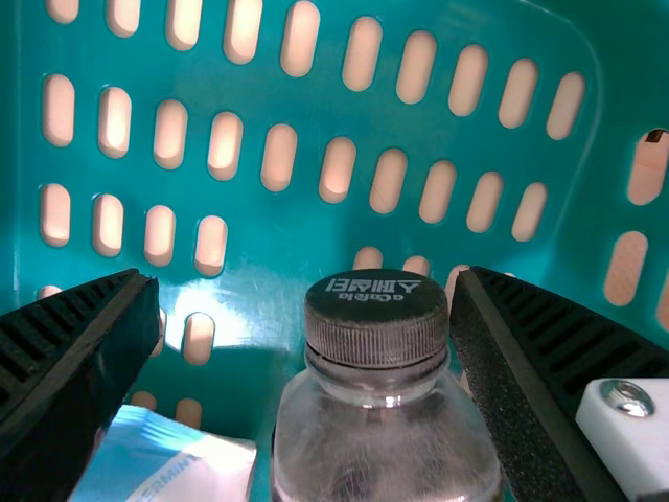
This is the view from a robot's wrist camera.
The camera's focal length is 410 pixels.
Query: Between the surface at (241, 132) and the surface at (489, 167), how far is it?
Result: 86 millimetres
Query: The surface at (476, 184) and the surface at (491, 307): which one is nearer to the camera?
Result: the surface at (491, 307)
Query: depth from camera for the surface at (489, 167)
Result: 142 millimetres
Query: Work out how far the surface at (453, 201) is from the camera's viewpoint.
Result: 145 millimetres
